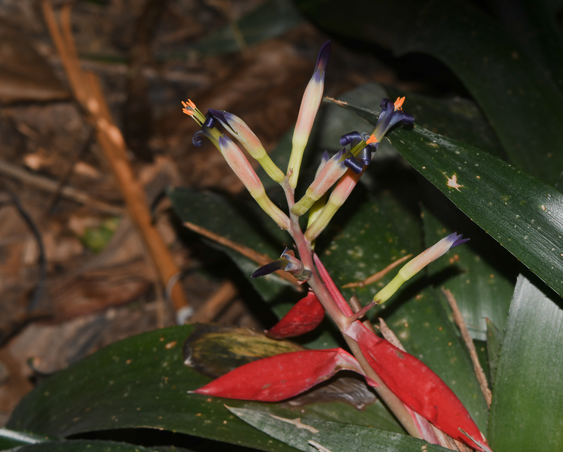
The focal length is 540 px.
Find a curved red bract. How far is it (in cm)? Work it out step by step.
Pixel: (281, 375)
Opposite edges: (195, 392), (354, 360)
Span in pixels = √((354 - 195)² + (392 - 360)²) = 162 px
Physical span ≈ 5.9 cm
Distance = focal length · physical span / span in pixels = 540 · 5.9 / 162 = 19.7 cm
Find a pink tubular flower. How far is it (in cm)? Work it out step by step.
Pixel: (308, 112)
Opposite edges: (290, 185), (328, 40)
Span in pixels = √((328 - 290)² + (185 - 40)²) = 150 px
Physical span ≈ 4.8 cm
Distance = focal length · physical span / span in pixels = 540 · 4.8 / 150 = 17.3 cm
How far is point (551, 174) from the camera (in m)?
0.255
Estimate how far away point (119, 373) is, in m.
0.241
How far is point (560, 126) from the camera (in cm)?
26.7
